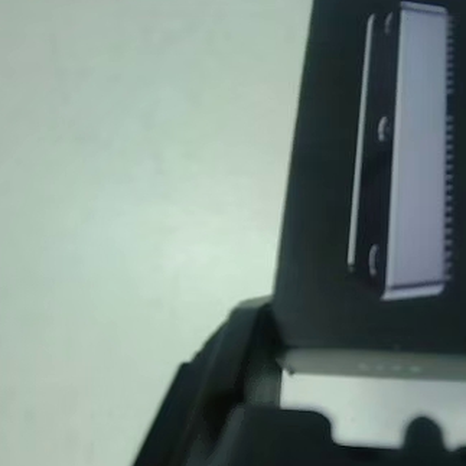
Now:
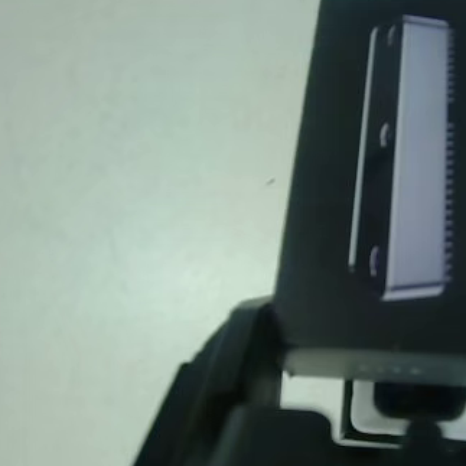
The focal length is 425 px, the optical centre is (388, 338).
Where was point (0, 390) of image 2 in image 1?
[50, 293]
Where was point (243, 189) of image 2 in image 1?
[282, 107]
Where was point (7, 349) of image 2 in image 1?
[56, 255]
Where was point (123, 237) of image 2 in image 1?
[166, 151]
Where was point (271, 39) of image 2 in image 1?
out of view
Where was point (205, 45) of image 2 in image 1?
out of view
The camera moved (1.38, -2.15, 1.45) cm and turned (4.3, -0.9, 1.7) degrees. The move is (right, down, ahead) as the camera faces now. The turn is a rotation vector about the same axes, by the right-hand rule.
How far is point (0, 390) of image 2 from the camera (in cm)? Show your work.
Same point in image 1: (50, 293)
Lens distortion: small
Without the rotation = (50, 293) rotated by (-4.3, 0.9, -1.7) degrees = (61, 335)
Disparity in x = 61 − 0 = 61 px
Pixels from centre = 61 − 388 = -327 px
Depth = (focal length × move right − pixels from centre × move ahead) / disparity = (425 × 1.38 − (-327) × 1.45) / 61 = (586.5 − (-474.15)) / 61 = 1060.65 / 61 = 17.4 cm
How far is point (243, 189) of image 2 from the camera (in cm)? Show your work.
Same point in image 1: (282, 107)
Lens distortion: small
Without the rotation = (282, 107) rotated by (-4.3, 0.9, -1.7) degrees = (287, 151)
Disparity in x = 287 − 243 = 44 px
Pixels from centre = 287 − 388 = -101 px
Depth = (focal length × move right − pixels from centre × move ahead) / disparity = (425 × 1.38 − (-101) × 1.45) / 44 = (586.5 − (-146.45)) / 44 = 732.95 / 44 = 16.7 cm
